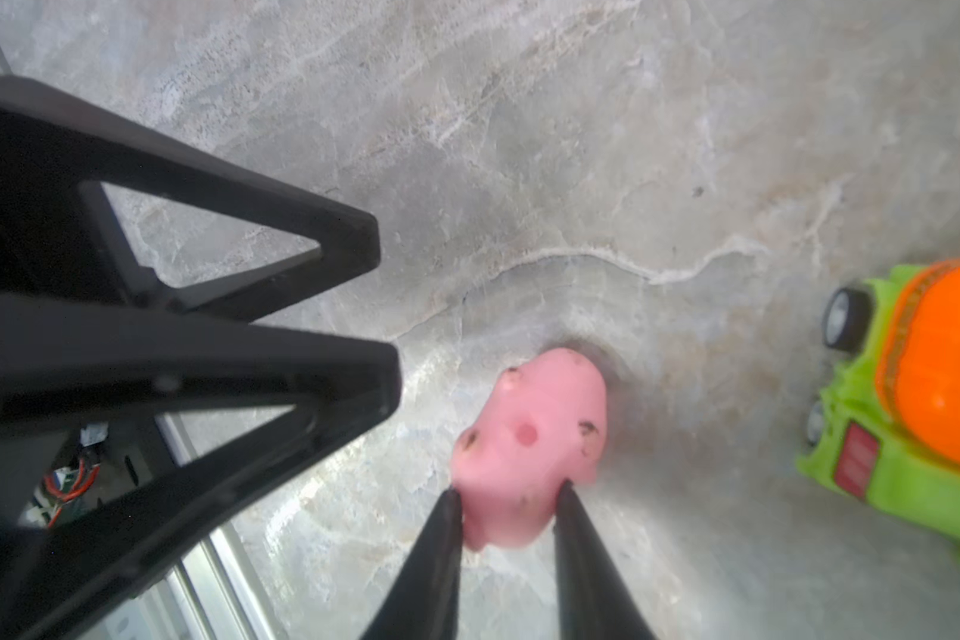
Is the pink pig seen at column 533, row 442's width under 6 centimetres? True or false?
true
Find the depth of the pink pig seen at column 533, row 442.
In camera coordinates, the pink pig seen at column 533, row 442 has a depth of 9 centimetres.
